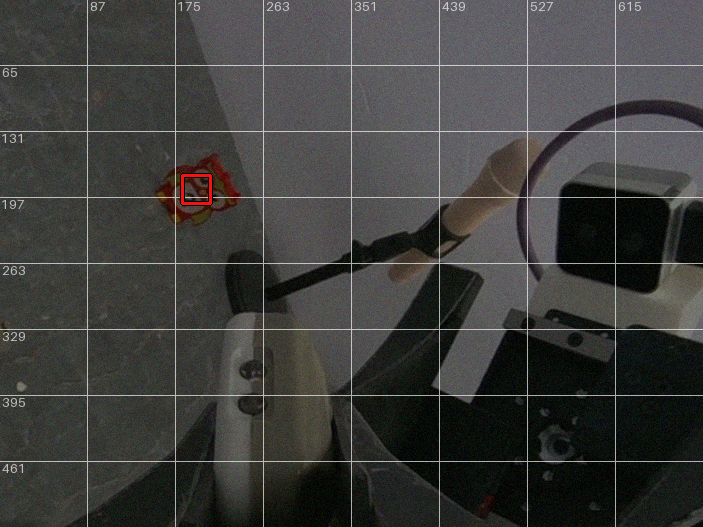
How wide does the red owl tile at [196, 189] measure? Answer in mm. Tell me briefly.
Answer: Width-wise, the red owl tile at [196, 189] comes in at 72 mm.
